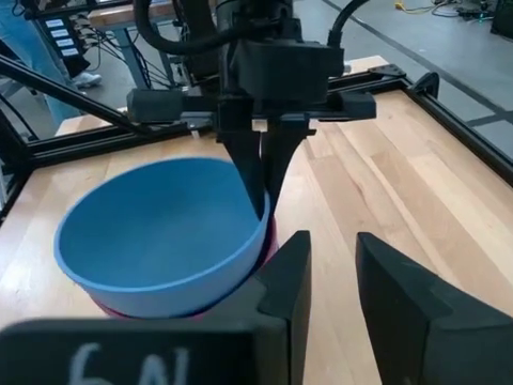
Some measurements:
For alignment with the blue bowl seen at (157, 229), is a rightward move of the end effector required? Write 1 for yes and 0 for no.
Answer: 0
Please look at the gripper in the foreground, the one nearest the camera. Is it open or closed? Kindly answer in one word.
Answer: Open
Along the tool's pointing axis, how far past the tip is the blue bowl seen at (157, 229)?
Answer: 18.8 centimetres.
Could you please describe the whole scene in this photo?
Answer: A black robot gripper reaches down over a light wooden tabletop and holds the rim of a blue bowl, with something reddish-pink beneath it. The fingers of the gripper carrying the camera are in the foreground. Behind the black-framed table there is a grey floor with cables and other equipment.
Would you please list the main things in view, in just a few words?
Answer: Blue bowl, reddish-pink item beneath it, two black grippers, wooden table, black frame, cables
